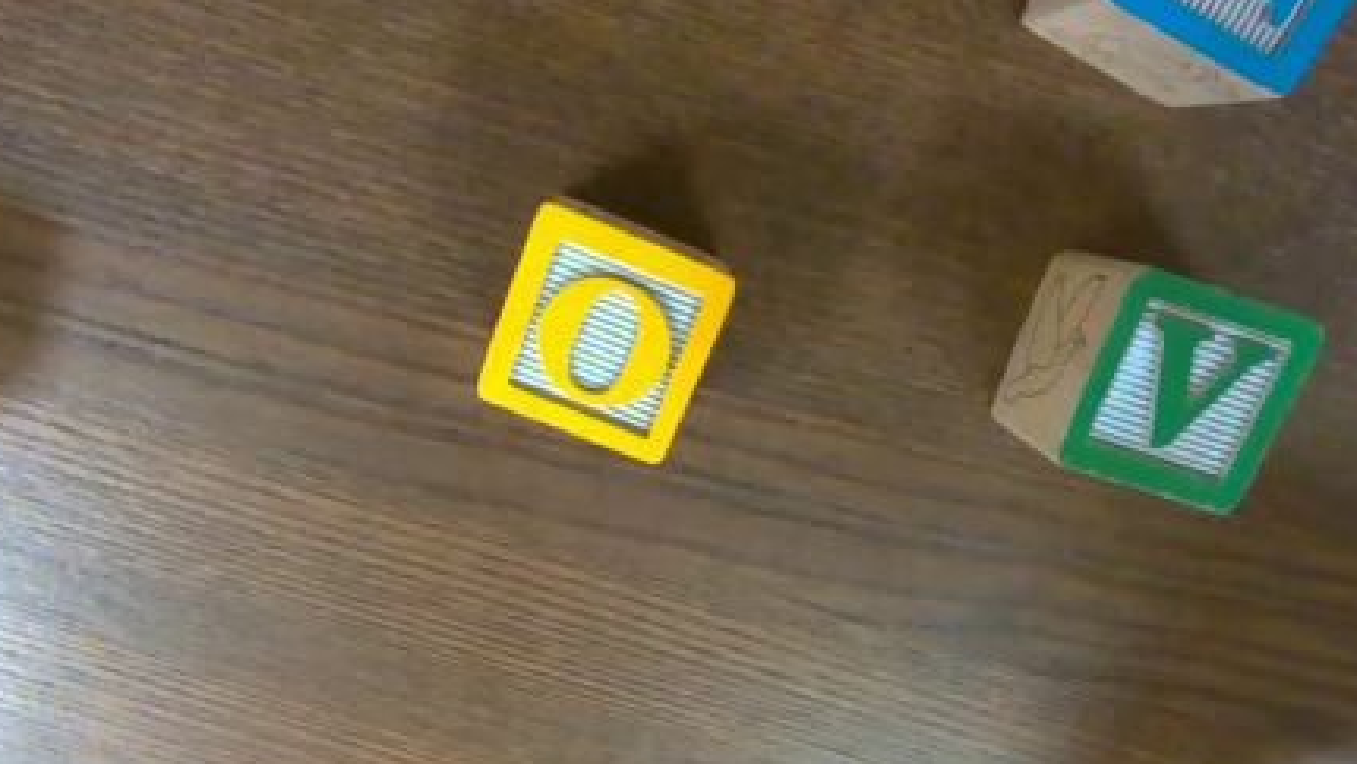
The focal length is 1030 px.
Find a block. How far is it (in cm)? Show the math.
Position in the image: (620, 301)
Edges: (569, 429), (644, 232)
Size in pixels = √((644 − 569)² + (429 − 232)²) = 211 px
Actual size ≈ 3.0 cm
Depth = focal length × actual size / size in pixels = 1030 × 3.0 / 211 = 14.6 cm
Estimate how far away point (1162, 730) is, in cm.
20.1
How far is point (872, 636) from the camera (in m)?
0.196
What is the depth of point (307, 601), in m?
0.198
